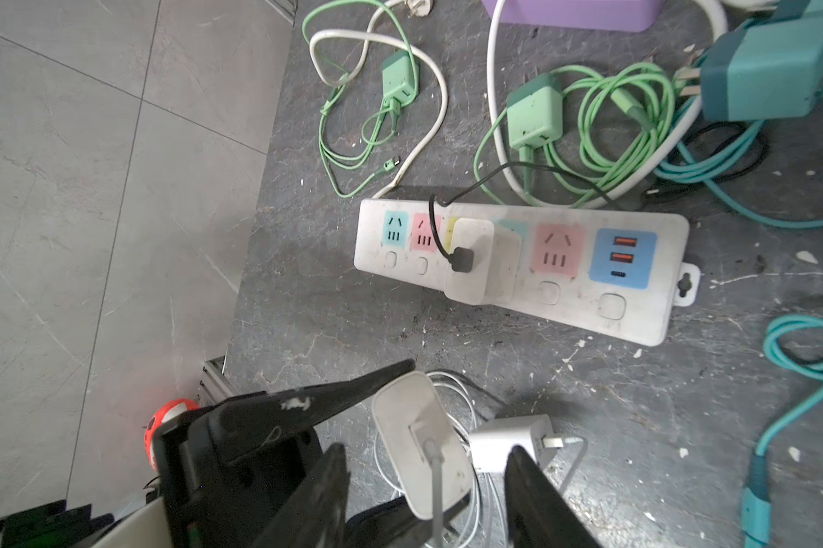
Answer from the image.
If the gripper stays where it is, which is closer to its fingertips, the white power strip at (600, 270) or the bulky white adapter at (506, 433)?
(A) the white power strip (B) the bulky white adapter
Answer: B
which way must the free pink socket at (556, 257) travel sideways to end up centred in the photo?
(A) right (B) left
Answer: B
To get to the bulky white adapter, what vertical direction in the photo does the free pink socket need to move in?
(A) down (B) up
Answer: A
